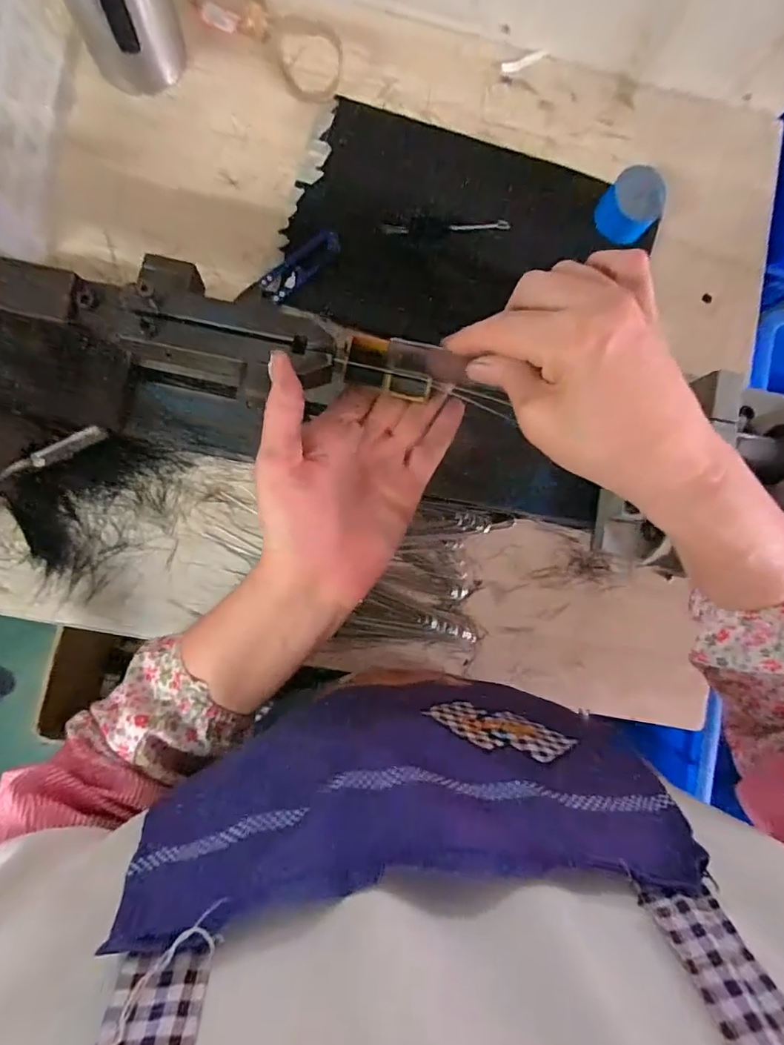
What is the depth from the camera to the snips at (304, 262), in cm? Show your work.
Edges: (264, 297), (336, 233)
Real span parallel to the image plane ≈ 8.5 cm
Span in pixels = sqrt((336 - 264)^2 + (297 - 233)^2) = 96 px
Focal length ≈ 510 px
Depth = focal length * real span / span in pixels = 510 * 8.5 / 96 = 45.2 cm
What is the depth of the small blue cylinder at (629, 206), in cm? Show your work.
Edges: (660, 173), (603, 239)
Real span parallel to the image plane ≈ 7.9 cm
Span in pixels = sqrt((660 - 603)^2 + (239 - 173)^2) = 87 px
Depth = focal length * real span / span in pixels = 510 * 7.9 / 87 = 46.3 cm
